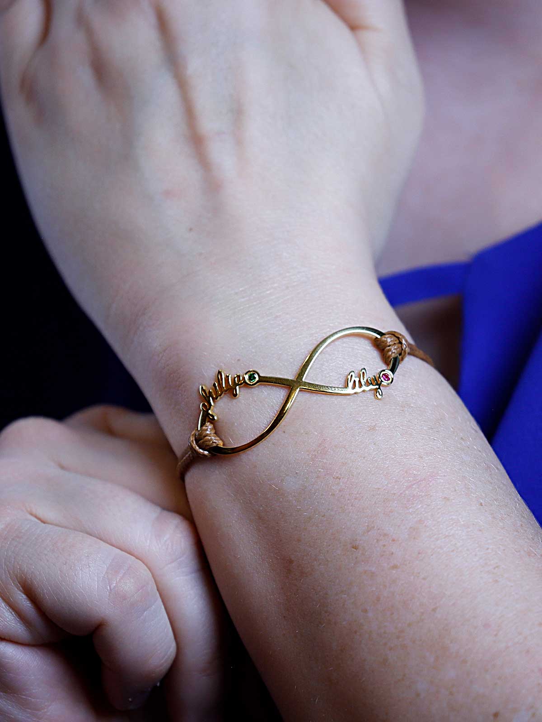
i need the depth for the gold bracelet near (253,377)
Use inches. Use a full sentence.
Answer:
The gold bracelet near (253,377) is at a depth of 7.3 in.
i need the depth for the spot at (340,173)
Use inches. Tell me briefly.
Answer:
The spot at (340,173) is at a depth of 8.4 in.
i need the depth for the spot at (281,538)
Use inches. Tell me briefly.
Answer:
The spot at (281,538) is at a depth of 7.0 in.
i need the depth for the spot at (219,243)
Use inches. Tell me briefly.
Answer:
The spot at (219,243) is at a depth of 7.9 in.
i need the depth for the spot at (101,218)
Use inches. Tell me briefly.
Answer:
The spot at (101,218) is at a depth of 8.3 in.
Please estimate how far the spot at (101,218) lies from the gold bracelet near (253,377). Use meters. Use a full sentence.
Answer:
The vector from the spot at (101,218) to the gold bracelet near (253,377) has a length of 0.054 m.
